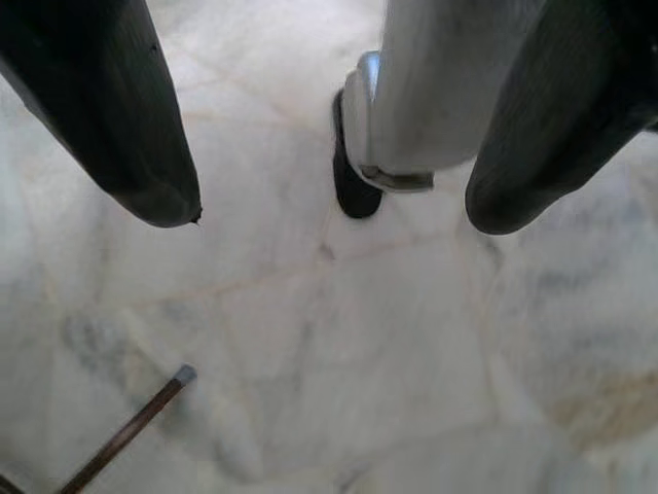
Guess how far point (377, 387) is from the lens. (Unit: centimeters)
I'd say 63.3 centimeters.
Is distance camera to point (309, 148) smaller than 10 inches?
No.
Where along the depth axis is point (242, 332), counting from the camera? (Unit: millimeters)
It's 616 millimeters away.
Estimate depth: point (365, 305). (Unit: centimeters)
I'd estimate 62.6 centimeters.
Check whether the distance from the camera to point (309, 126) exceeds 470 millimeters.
Yes.
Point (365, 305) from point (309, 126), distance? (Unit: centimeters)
28.1 centimeters or so.
